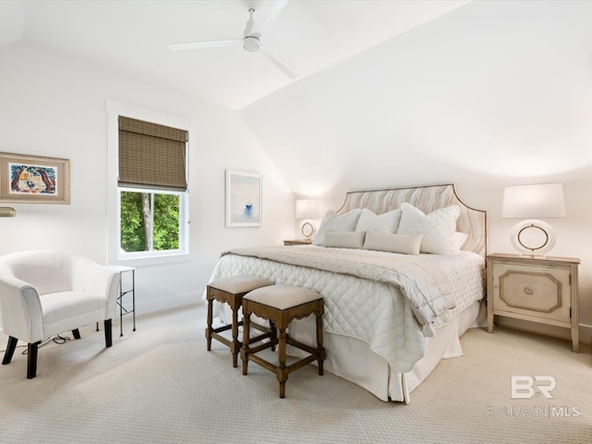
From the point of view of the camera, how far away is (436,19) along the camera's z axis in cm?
256

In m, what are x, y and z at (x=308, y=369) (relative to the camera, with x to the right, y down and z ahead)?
(0.09, 1.08, 2.27)

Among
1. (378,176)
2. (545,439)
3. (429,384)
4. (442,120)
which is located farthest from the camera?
(378,176)

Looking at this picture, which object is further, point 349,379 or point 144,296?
point 144,296

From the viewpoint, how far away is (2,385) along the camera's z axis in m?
1.96

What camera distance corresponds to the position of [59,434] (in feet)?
5.03

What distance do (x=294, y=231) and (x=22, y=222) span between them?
12.3 ft

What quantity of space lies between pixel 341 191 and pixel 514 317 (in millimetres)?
2661

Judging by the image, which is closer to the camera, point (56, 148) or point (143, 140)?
point (56, 148)

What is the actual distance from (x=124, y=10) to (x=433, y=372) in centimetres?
354

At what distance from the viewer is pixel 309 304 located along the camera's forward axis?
6.79 feet

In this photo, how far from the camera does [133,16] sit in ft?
7.81

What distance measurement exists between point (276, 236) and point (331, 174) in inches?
54.5

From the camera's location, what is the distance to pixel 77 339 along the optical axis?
2.73 metres

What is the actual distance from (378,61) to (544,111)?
1.53m

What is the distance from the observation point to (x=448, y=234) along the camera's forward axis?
3.27 meters

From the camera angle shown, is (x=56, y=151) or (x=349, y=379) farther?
(x=56, y=151)

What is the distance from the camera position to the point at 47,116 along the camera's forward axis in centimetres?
283

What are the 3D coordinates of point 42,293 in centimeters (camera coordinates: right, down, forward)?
(-216, 61, 252)

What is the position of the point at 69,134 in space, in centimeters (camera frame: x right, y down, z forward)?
(-226, -87, 297)

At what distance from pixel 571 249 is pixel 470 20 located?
225 cm

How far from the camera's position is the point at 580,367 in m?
2.37

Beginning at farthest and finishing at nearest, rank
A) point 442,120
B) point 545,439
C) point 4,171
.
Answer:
point 442,120 → point 4,171 → point 545,439
